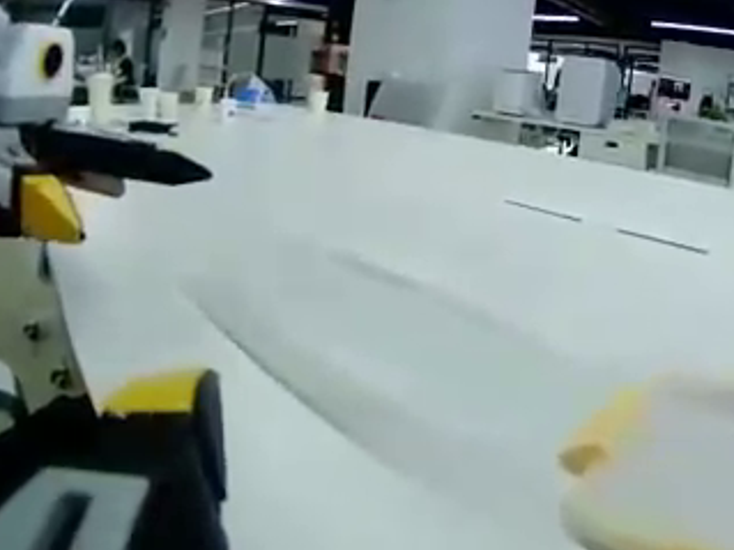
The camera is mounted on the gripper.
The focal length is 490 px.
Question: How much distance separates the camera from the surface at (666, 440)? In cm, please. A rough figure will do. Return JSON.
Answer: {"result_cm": 20}

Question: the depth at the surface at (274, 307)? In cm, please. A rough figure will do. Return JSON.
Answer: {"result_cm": 34}

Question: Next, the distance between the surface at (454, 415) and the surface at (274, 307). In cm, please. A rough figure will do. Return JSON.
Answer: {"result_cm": 15}

